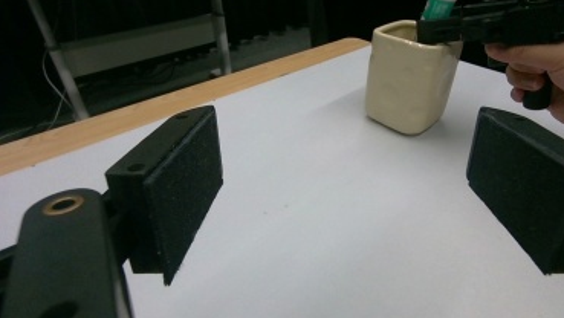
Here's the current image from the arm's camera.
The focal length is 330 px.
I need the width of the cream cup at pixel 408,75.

About 4 inches

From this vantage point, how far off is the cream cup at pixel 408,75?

About 13 inches

